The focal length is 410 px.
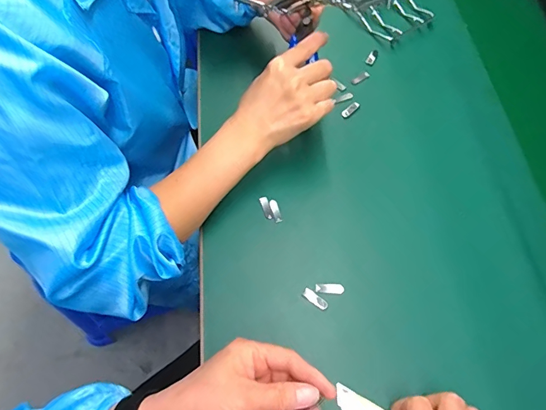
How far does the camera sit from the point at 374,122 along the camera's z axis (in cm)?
53.4

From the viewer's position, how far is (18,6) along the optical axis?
289 mm

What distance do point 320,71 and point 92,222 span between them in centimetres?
26.1

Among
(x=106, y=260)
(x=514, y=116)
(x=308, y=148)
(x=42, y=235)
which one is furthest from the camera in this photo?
(x=514, y=116)

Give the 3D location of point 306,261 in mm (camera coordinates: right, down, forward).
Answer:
(36, 61, 446)

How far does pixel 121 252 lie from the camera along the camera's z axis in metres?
0.39

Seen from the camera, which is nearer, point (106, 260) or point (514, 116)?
point (106, 260)

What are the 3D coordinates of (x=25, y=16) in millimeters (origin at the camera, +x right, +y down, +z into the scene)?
(-174, -133, 291)

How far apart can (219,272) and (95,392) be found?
155 millimetres

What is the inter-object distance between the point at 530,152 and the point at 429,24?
0.25 meters

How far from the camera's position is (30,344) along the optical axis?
1167mm

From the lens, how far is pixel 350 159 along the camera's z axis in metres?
0.51

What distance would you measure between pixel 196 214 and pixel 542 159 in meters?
0.53

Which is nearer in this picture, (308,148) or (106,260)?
(106,260)

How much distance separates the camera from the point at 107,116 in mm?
394

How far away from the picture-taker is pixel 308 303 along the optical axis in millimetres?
425

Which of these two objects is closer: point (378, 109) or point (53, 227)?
point (53, 227)

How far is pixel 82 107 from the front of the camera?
0.36 metres

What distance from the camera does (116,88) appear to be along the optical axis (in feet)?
1.24

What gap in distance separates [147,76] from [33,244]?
0.738 feet

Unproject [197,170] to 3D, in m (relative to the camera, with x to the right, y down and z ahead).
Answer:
(-0.076, -0.035, 0.420)

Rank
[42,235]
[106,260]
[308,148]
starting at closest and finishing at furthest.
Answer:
[42,235] < [106,260] < [308,148]

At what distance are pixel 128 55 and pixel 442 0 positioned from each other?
1.614 feet
